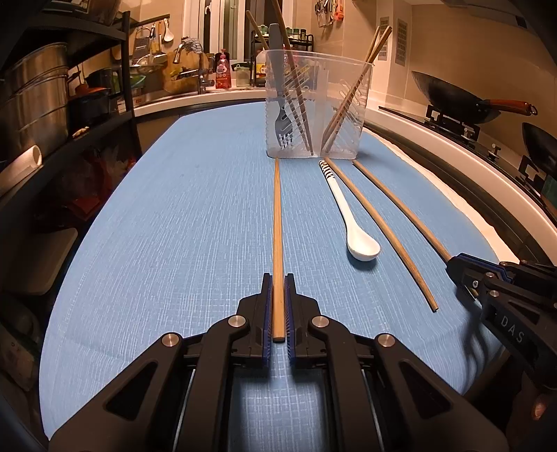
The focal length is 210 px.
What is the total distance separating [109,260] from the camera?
137mm

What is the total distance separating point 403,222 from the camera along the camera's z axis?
0.187 m

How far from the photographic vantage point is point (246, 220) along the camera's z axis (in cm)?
18.2

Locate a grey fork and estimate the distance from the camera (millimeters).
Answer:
[284, 125], 270 millimeters

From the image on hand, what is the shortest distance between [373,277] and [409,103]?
1.240 m

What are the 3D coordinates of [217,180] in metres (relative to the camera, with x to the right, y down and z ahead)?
(-0.072, -0.053, 0.240)

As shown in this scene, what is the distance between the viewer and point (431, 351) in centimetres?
8.9

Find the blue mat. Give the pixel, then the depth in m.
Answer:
[174,226], 0.174 m

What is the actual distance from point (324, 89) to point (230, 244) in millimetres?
233

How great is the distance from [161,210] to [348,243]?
0.177 metres

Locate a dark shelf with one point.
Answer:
(103, 127)

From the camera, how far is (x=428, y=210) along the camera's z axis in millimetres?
208

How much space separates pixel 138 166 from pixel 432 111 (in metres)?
0.917

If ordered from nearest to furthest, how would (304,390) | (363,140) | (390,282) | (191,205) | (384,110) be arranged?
(304,390)
(390,282)
(191,205)
(363,140)
(384,110)

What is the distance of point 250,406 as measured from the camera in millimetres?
74

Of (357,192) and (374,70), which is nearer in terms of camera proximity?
(357,192)

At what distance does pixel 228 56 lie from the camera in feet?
3.485

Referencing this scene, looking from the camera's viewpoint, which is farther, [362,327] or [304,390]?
[362,327]

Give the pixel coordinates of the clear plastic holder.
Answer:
(315,104)

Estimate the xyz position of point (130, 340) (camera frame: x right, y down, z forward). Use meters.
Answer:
(-0.088, 0.068, 0.092)

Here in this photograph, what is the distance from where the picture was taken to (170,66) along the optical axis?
0.939 m
